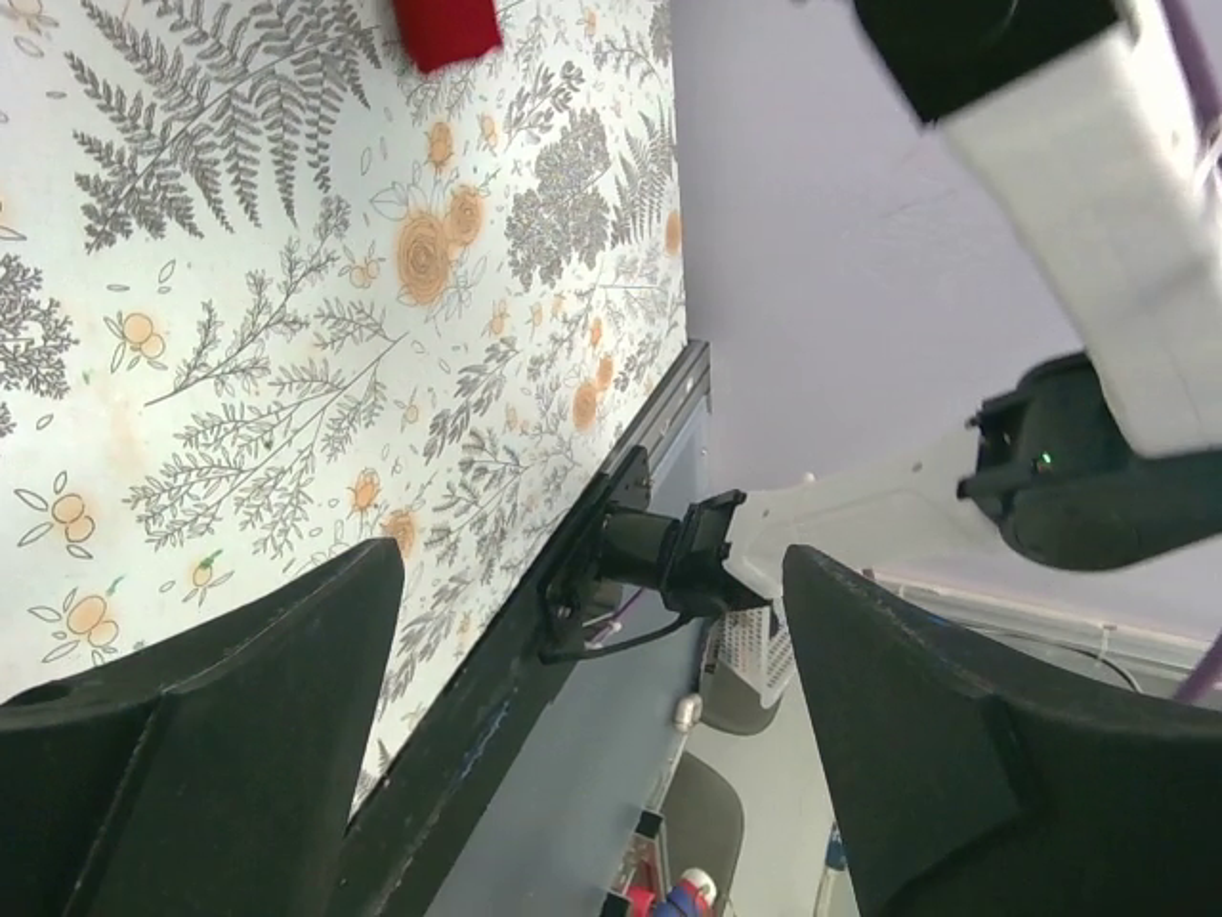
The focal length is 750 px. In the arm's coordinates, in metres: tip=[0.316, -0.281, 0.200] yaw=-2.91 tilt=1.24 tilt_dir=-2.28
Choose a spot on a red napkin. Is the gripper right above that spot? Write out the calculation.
Red napkin: pixel (443, 33)
Going straight down, the gripper lands at: (26, 455)
Gap right in the image ≈ 0.186 m
Gap up in the image ≈ 0.148 m
Image right, in the arm's axes = (cos(yaw), sin(yaw)) = (cos(-2.91), sin(-2.91)) = (-0.973, -0.230)
Image up, in the arm's axes = (-sin(yaw), cos(yaw)) = (0.230, -0.973)
Move = gap right × image right + gap up × image up = 0.186 × (-0.973, -0.230) + 0.148 × (0.230, -0.973) = (-0.147, -0.187) m
New position = tip + move = (0.316, -0.281) + (-0.147, -0.187) = (0.169, -0.468) m
Length of the move = √((-0.147)² + (-0.187)²) = 0.238 m
Lined up (within 0.02 m)? 0.238 ≥ 0.02, so no
